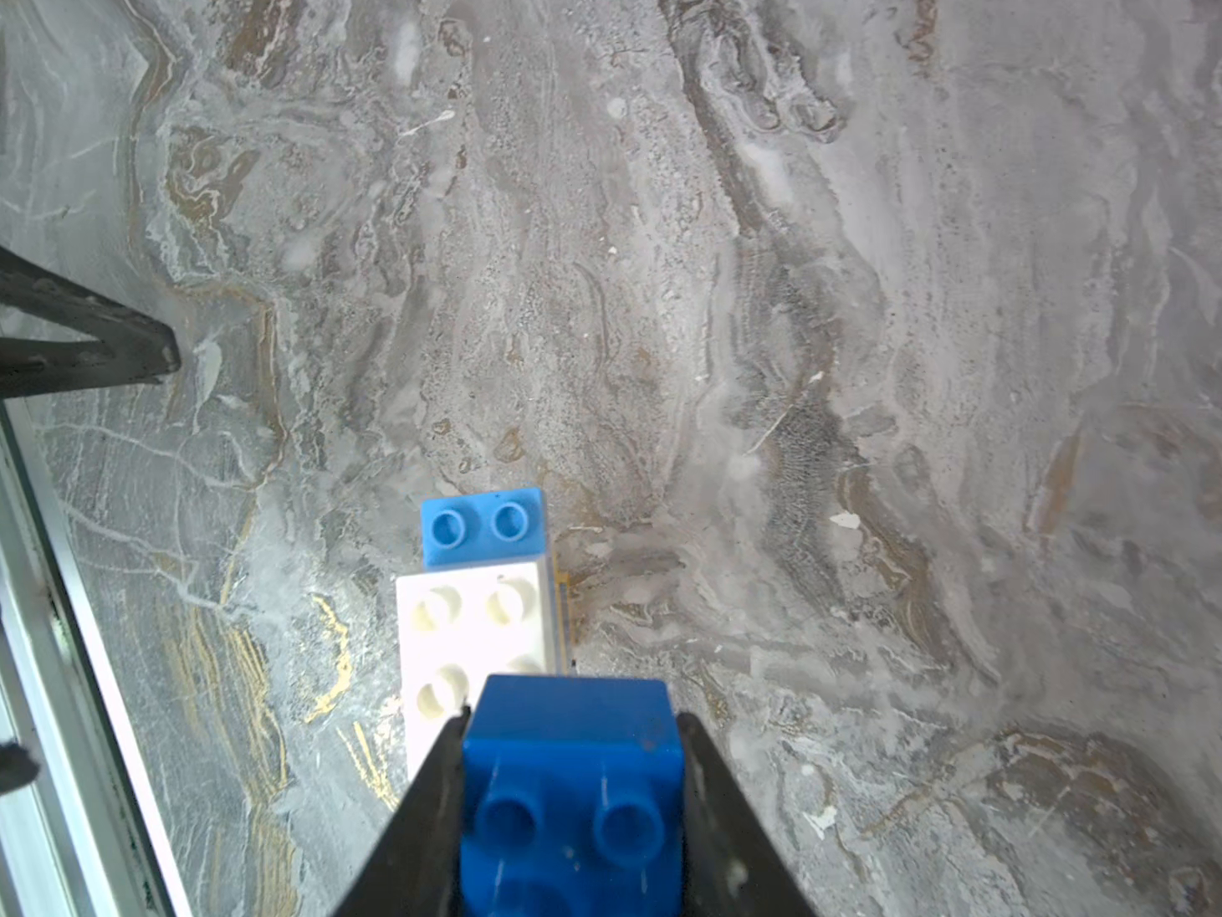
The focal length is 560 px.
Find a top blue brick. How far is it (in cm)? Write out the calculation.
Position in the image: (482, 529)
Edge pixels: (422, 536), (544, 521)
Apparent size = sqrt((544 - 422)**2 + (536 - 521)**2) = 123 px
Real size ~ 3.0 cm
Distance from the camera = focal length * real size / apparent size = 560 * 3.0 / 123 = 13.7 cm
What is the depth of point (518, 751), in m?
0.078
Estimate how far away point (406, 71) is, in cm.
29.0
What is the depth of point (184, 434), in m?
0.270
